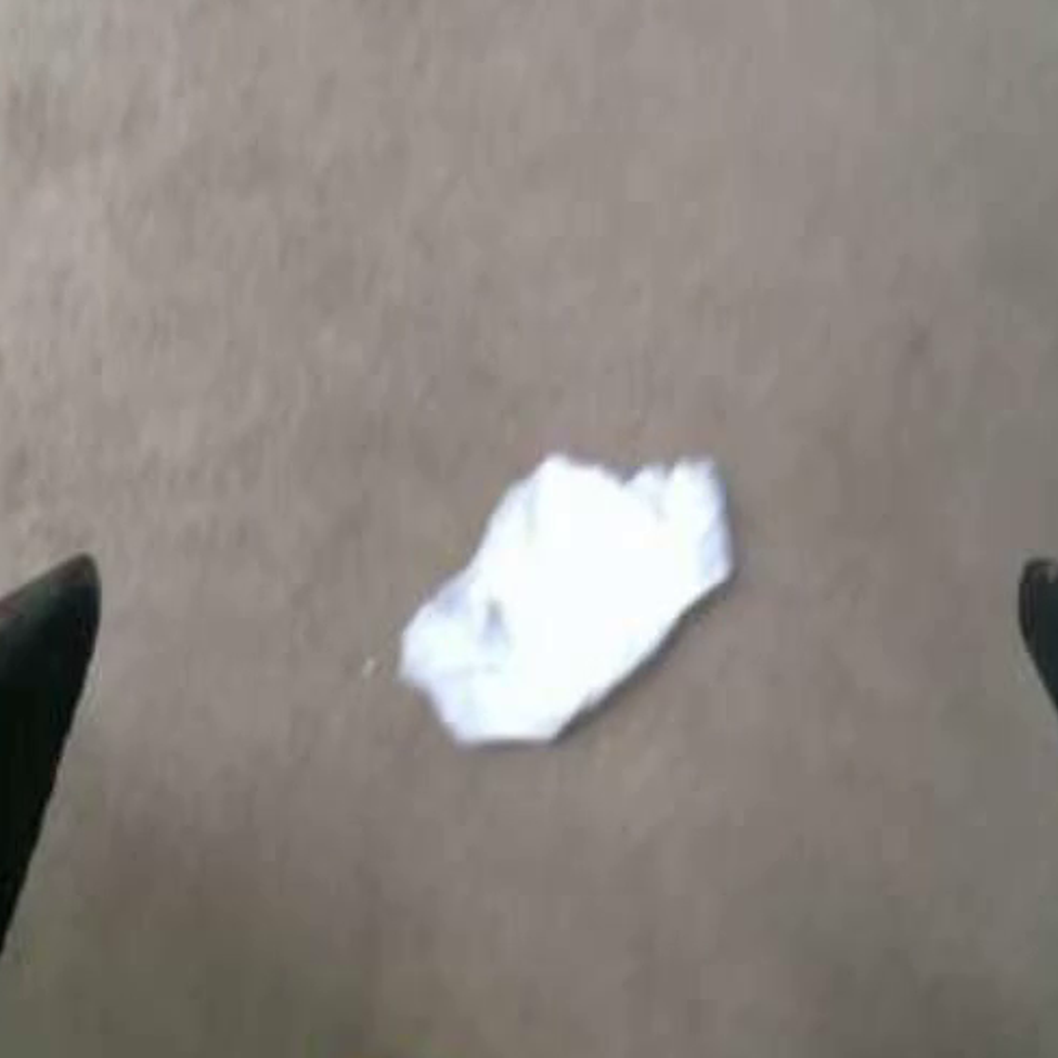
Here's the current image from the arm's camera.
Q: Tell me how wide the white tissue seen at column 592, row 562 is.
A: Edge to edge, the white tissue seen at column 592, row 562 spans 7.2 centimeters.
